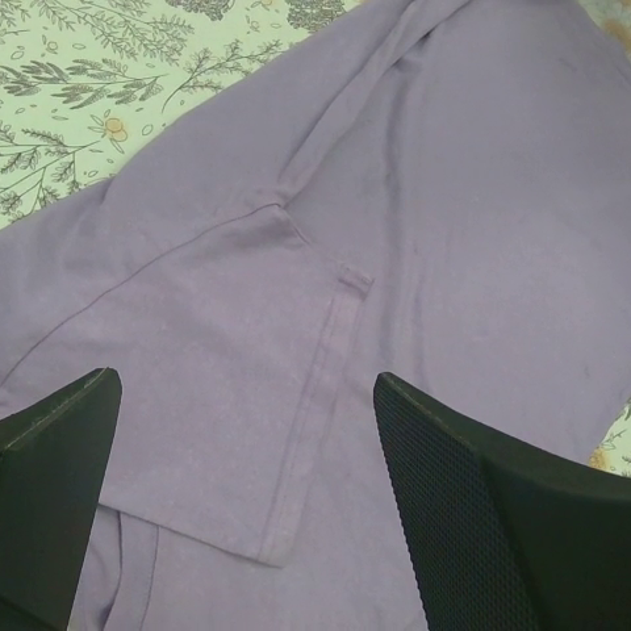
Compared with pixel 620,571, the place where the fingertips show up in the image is higher.
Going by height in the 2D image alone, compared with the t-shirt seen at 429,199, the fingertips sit lower.
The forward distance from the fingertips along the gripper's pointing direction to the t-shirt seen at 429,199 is 233mm.
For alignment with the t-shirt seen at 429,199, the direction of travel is right.
